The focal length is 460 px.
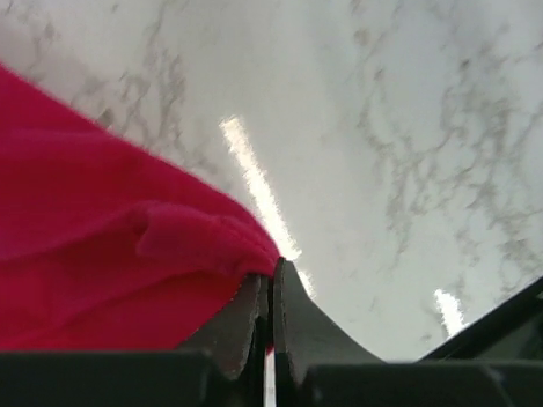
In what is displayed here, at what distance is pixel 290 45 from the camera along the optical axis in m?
0.315

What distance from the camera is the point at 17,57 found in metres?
0.262

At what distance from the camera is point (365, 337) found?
384mm

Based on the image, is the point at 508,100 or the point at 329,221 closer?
the point at 329,221

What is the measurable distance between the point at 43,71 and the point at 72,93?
0.063 ft

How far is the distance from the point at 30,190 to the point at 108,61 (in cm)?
9.1

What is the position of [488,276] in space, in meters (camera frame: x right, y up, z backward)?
(0.203, -0.069, -0.419)

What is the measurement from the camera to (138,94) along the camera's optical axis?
28.8cm

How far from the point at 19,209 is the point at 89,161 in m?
0.046

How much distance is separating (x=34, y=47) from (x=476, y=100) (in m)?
0.328

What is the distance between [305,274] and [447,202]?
0.462 ft

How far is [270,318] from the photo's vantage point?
10.1 centimetres

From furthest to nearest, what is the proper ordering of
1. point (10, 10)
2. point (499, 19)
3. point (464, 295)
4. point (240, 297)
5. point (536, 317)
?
point (536, 317), point (464, 295), point (499, 19), point (10, 10), point (240, 297)

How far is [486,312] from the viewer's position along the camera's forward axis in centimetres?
42.8

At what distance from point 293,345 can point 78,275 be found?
0.210 metres

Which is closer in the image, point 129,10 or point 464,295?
point 129,10

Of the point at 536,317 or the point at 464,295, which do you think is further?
the point at 536,317

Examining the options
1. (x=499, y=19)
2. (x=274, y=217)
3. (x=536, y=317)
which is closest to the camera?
(x=274, y=217)

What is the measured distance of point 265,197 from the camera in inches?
12.96

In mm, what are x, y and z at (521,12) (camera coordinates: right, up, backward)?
(208, 159, -375)

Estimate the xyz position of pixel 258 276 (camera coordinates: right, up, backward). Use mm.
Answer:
(-3, -20, -122)

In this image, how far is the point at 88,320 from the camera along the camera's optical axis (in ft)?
0.843

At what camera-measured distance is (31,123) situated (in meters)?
0.250
